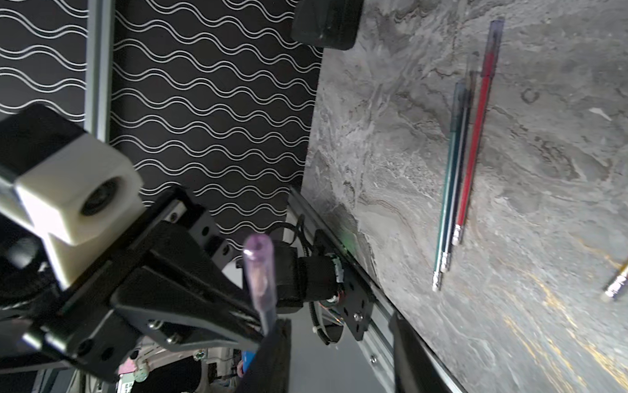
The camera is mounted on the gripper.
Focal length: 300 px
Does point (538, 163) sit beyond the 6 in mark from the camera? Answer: yep
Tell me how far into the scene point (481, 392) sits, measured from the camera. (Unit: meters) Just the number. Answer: 0.26
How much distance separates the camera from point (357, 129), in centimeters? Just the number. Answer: 47
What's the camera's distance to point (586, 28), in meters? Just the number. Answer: 0.18
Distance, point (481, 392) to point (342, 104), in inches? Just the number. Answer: 16
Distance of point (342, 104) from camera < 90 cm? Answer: yep
